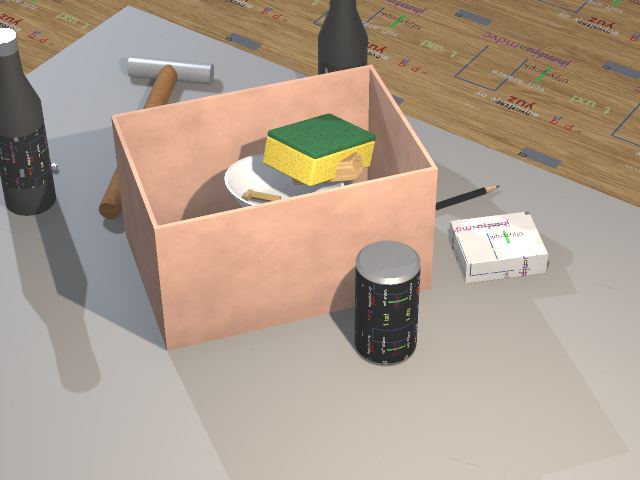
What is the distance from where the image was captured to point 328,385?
1.53 meters

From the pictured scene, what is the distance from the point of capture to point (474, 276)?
64.74 inches

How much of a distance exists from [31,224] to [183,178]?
0.19 m

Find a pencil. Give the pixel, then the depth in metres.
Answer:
(464, 197), 1.752 metres

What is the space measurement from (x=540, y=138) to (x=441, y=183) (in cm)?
132.5

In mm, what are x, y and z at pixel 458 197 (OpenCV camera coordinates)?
(163, -50, 1750)

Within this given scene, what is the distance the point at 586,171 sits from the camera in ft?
9.78

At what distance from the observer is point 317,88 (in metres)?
1.67

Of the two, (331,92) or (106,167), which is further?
(106,167)

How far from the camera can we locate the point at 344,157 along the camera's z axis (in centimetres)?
159.8

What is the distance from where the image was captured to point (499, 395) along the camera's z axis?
1.52 meters

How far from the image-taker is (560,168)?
9.805 ft

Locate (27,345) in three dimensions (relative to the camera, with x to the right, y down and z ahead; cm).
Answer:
(-31.2, 11.2, 158.1)

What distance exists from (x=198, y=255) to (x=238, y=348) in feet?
0.42

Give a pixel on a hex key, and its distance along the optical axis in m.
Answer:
(260, 196), 1.601 m

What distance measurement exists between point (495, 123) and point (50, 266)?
1.60 metres

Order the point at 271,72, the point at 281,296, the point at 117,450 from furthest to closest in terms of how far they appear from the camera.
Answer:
1. the point at 271,72
2. the point at 281,296
3. the point at 117,450

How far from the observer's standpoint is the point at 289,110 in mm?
1673

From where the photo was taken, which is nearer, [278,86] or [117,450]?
[117,450]
